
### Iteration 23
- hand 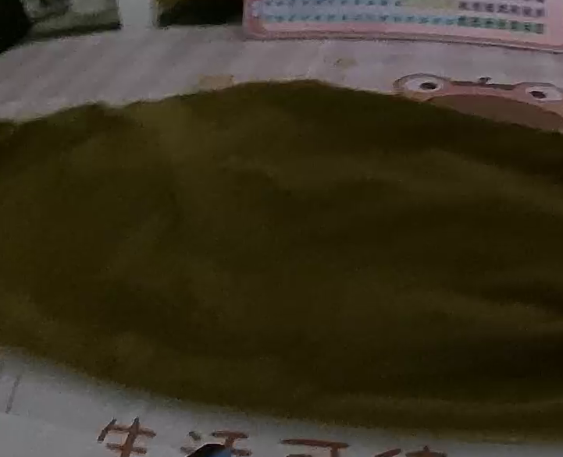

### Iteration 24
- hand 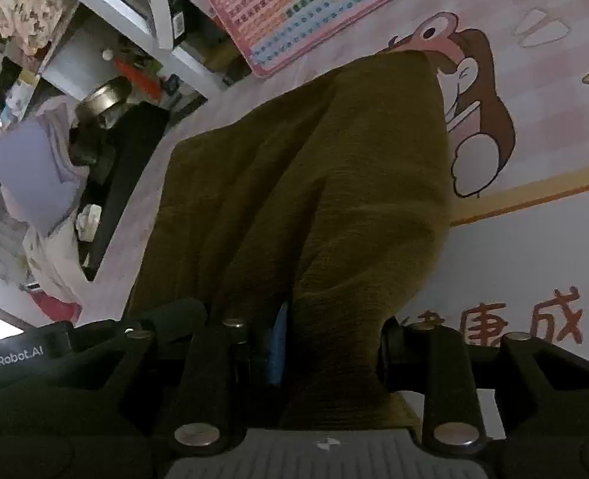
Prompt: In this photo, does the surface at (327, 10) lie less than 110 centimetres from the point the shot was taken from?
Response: yes

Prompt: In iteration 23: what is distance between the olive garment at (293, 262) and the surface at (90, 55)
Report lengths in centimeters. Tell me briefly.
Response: Just about 43.0 centimetres.

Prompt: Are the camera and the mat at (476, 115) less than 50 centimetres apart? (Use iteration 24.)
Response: yes

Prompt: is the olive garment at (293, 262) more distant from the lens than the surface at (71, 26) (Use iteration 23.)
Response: no

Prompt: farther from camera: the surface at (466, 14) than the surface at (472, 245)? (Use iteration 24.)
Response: yes

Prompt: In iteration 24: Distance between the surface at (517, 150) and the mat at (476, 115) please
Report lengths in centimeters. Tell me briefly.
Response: Approximately 4.7 centimetres.

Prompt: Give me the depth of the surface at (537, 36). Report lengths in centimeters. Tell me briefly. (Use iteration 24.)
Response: 24.6 centimetres.

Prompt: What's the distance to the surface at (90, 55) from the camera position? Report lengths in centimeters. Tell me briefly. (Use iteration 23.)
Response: Roughly 57.4 centimetres.

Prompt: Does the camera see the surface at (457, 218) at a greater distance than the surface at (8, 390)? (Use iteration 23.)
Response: yes

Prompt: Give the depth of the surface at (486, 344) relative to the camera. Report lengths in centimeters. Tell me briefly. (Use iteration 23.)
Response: Approximately 21.1 centimetres.

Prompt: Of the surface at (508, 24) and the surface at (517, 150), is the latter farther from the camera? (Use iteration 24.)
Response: no

